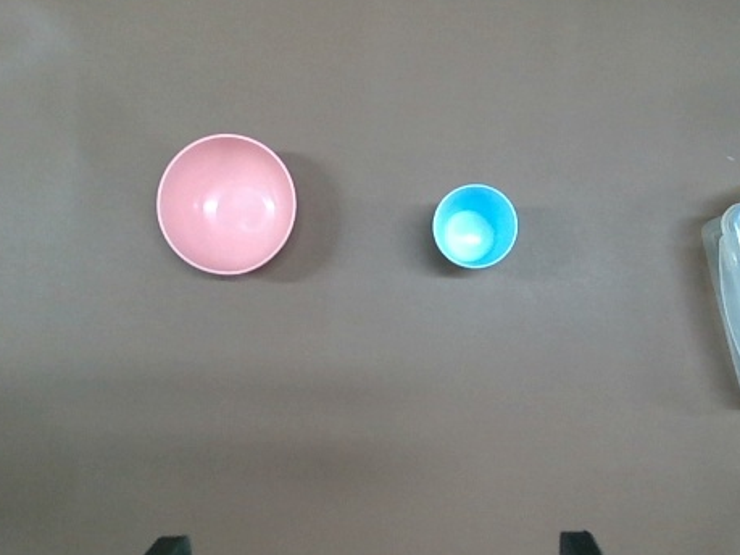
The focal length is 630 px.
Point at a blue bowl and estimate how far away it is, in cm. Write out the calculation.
Position in the image: (474, 218)
Edge pixels: (474, 184), (474, 268)
Apparent span = 268 − 184 = 84 px
True span ≈ 8.3 cm
Distance from the camera = focal length × true span / apparent span = 630 × 8.3 / 84 = 62.2 cm
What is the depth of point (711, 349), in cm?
65.1
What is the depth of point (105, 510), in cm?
65.6
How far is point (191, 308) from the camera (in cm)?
65.3
